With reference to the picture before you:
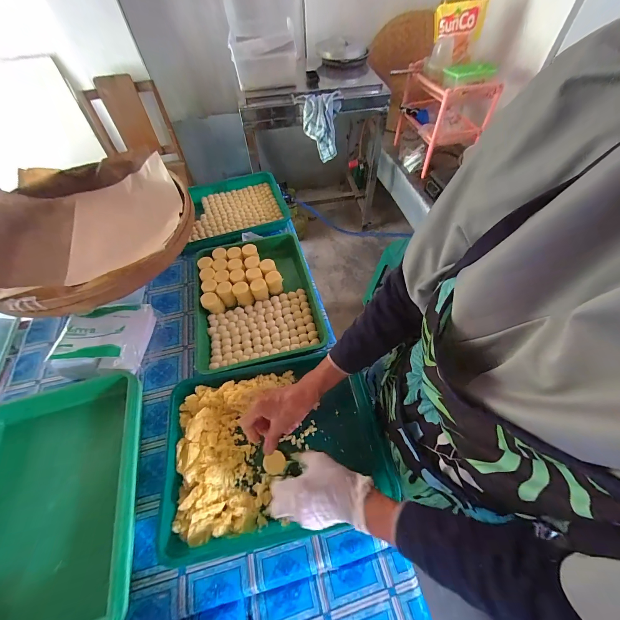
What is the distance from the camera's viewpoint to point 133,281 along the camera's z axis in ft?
1.80

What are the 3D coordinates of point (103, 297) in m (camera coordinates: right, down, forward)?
(-0.392, -0.024, 0.529)

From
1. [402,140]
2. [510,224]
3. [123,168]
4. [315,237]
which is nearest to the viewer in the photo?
[510,224]

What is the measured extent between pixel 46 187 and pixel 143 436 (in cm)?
71.4

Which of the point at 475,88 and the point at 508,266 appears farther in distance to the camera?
the point at 475,88

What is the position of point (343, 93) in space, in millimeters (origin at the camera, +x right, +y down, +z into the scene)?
(145, -922, 1183)

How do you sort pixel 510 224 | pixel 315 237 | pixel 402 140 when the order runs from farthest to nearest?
pixel 315 237 > pixel 402 140 > pixel 510 224

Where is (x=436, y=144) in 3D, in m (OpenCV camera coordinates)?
(0.600, -0.786, 1.320)

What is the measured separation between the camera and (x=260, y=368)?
21.22 inches

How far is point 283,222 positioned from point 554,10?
4.117ft

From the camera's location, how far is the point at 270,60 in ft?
3.71

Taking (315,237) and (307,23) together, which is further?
(315,237)

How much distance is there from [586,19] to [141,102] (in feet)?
6.21

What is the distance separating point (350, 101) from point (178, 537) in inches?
59.96

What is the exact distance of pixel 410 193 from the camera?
1.48m

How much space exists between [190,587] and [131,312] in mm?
491

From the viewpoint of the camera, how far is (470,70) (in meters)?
1.13

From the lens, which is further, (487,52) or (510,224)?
(487,52)

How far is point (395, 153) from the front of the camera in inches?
60.26

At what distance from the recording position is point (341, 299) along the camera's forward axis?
1.51 metres

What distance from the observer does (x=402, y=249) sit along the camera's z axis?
1.12 meters

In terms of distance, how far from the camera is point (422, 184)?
4.327 feet

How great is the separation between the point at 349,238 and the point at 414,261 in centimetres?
153.7
